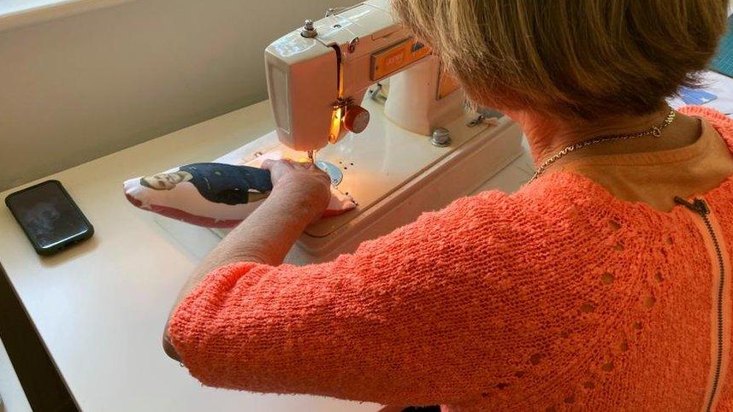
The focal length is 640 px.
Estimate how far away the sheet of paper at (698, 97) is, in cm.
141.6
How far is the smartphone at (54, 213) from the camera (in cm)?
109.9
